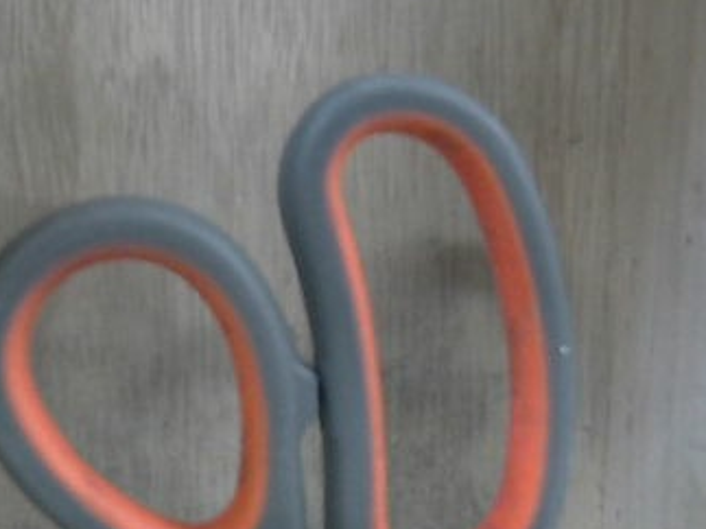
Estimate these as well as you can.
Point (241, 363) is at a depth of 5.2 inches.
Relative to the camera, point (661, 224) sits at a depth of 7.4 inches.
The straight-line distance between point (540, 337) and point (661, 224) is 2.0 inches.
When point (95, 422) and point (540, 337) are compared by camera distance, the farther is point (95, 422).
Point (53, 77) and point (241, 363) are 2.9 inches apart.
